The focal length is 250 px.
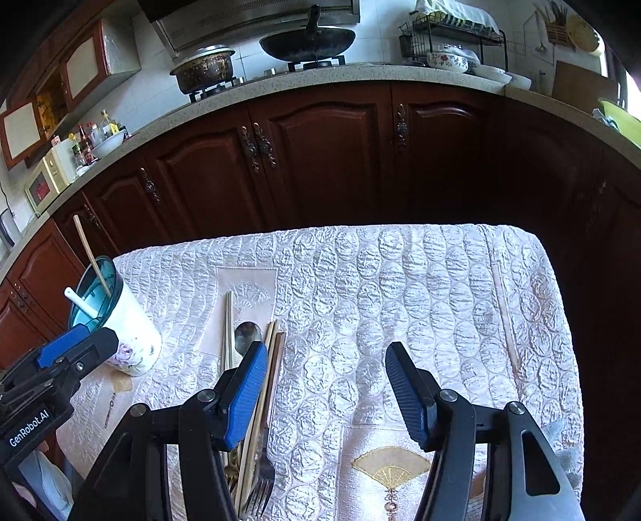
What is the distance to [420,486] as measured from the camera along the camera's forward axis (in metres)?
0.152

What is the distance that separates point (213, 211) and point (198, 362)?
0.644 m

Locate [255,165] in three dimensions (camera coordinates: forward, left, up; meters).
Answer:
(0.660, 0.203, 0.360)

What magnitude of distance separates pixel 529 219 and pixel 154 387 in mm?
974

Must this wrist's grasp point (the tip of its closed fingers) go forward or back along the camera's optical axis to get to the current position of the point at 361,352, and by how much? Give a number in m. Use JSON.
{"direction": "forward", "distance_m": 0.128}

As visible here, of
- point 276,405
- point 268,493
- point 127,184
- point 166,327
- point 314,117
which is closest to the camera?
point 268,493

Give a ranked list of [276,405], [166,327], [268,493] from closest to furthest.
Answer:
1. [268,493]
2. [276,405]
3. [166,327]

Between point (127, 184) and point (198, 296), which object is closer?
point (198, 296)

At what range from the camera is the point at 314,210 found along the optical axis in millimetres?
784

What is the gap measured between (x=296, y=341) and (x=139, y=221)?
89.6 centimetres

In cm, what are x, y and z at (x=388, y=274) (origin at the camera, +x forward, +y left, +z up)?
(29.0, -7.8, 1.3)

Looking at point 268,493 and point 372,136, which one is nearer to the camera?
point 268,493

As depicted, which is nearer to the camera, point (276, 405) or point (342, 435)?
point (342, 435)

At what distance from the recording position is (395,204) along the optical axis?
2.521 feet

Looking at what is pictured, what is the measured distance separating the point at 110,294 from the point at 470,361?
41.4 cm

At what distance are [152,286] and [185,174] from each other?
486 millimetres

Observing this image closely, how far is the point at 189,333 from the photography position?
30.4 cm

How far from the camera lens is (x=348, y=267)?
303mm

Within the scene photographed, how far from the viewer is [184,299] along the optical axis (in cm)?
34.3

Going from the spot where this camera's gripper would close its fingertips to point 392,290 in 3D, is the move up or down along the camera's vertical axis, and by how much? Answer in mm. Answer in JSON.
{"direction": "up", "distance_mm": 31}

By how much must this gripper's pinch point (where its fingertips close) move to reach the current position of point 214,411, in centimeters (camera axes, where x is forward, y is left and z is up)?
(-5.9, 3.8, -0.6)

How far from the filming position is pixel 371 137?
23.88 inches

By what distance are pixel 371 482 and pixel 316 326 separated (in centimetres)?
18.2

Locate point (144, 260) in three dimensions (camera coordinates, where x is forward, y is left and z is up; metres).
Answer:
(0.370, 0.331, 0.046)

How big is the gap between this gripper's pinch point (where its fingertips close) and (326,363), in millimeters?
134

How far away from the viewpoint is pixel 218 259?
34.0 centimetres

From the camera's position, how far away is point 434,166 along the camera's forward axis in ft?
2.165
